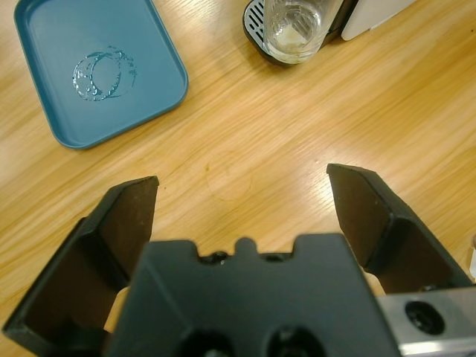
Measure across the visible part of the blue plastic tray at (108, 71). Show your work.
Real size ≈ 17.3 cm
Opposite edges: (33, 80), (166, 33)
Size in pixels = √((166 - 33)² + (80 - 33)²) = 141 px
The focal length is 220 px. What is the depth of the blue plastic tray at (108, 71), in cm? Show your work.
Depth = focal length × real size / size in pixels = 220 × 17.3 / 141 = 27.0 cm
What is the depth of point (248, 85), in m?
0.265
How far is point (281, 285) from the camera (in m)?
0.045
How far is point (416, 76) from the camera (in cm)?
26.3
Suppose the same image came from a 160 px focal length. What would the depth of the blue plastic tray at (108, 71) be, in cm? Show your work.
Depth = focal length × real size / size in pixels = 160 × 17.3 / 141 = 19.6 cm
